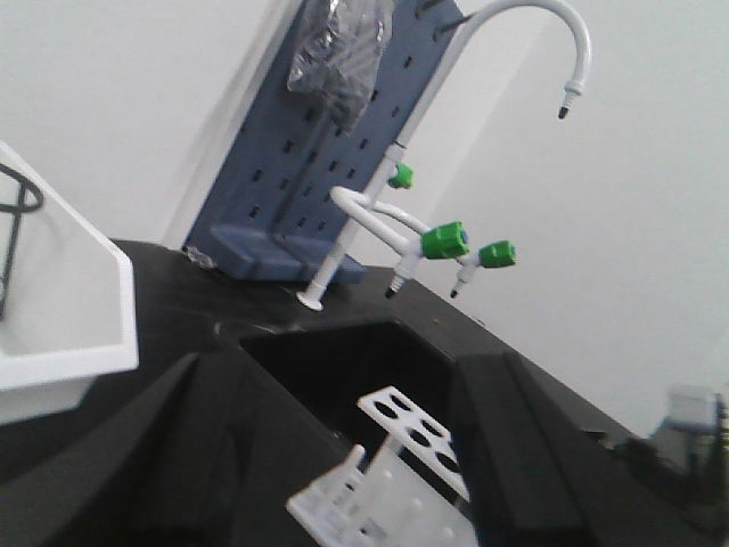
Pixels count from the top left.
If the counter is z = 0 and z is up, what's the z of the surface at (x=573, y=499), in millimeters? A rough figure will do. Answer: 253
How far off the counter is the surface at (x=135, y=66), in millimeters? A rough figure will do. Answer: 214
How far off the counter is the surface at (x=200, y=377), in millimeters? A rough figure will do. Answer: 227
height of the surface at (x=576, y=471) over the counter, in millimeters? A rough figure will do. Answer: 254
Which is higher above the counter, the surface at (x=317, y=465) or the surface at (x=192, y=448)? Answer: surface at (x=192, y=448)
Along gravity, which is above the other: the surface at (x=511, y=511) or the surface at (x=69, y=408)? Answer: surface at (x=511, y=511)
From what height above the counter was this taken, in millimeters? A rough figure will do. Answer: 282
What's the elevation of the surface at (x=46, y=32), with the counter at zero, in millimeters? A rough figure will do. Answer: 211
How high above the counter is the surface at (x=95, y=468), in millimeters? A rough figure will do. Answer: 226
